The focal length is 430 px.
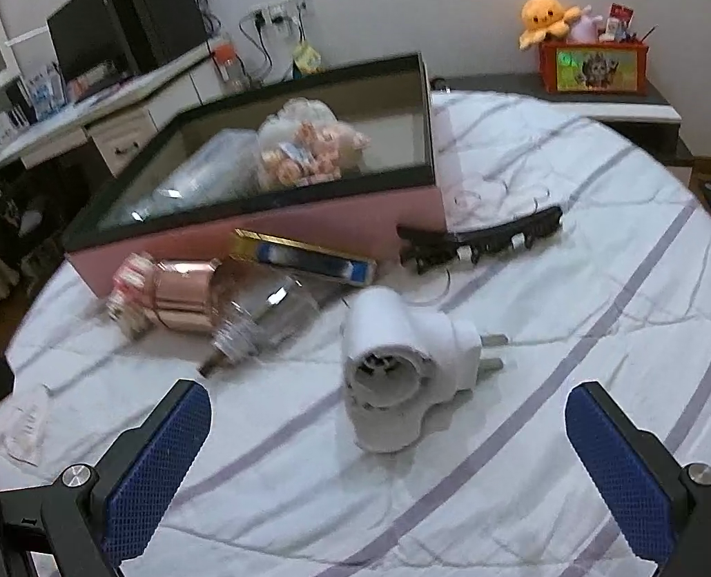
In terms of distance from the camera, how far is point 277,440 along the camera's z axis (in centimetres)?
18.0

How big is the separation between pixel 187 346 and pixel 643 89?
1312mm

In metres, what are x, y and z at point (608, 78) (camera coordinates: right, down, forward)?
(0.716, -0.595, 0.951)

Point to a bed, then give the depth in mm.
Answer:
[462, 515], 136 mm

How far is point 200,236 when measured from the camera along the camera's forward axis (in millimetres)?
246

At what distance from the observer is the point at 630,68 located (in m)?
0.904

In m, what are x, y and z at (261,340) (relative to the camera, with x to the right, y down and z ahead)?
(-0.048, 0.027, 0.216)

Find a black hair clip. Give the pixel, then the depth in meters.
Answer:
(484, 236), 0.219 meters

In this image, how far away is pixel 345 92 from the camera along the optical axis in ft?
1.293

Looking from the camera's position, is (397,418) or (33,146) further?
(33,146)

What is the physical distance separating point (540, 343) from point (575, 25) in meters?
1.172

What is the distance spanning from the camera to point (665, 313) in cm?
16.4

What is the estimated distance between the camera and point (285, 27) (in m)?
1.279

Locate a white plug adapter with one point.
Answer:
[393,372]

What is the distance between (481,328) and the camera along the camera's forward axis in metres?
0.194

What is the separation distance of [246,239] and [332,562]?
6.47 inches

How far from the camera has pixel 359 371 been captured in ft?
0.536

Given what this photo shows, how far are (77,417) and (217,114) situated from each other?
34.2 centimetres

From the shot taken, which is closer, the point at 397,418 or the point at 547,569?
the point at 547,569

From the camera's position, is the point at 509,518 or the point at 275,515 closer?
the point at 509,518
